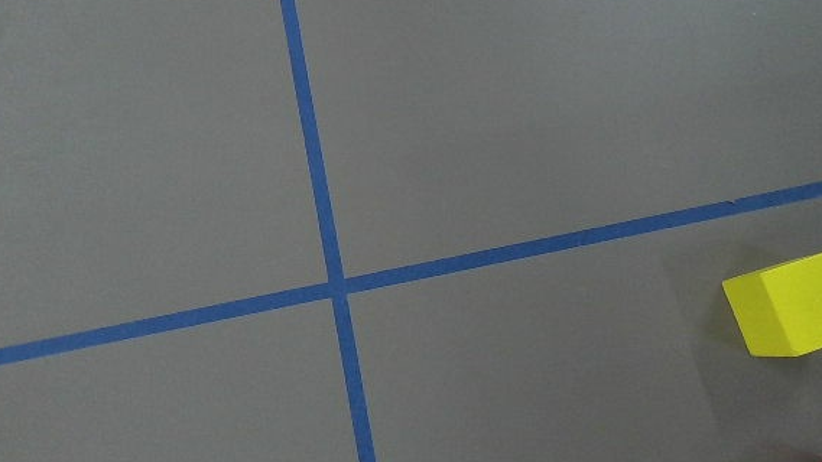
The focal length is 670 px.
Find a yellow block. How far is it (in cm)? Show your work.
Pixel: (793, 308)
Endpoints: (781, 264), (810, 350)
Span in the image = √((810 - 781)² + (350 - 264)²) = 91 px
Physical span ≈ 5.0 cm
Depth = focal length × physical span / span in the image = 670 × 5.0 / 91 = 36.8 cm
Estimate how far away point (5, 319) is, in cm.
41.8
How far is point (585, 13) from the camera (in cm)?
47.8
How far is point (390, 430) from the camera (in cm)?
41.1
